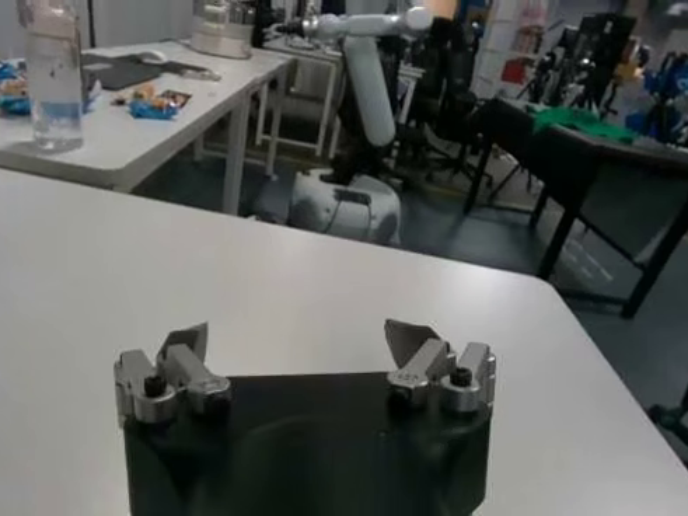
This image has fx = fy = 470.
Camera distance of the spot at (x=592, y=149)?
a: 0.6 metres
b: 1.0 metres
c: 3.5 metres
d: 1.9 metres
d
Please tell me the depth of the spot at (x=523, y=449) as seen from the camera.
a: 1.5 metres
b: 0.3 metres
c: 3.0 metres
d: 0.7 metres
b
Please identify which of the spot at (x=520, y=218) and the spot at (x=393, y=274) is nearest the camera.
a: the spot at (x=520, y=218)
b: the spot at (x=393, y=274)
b
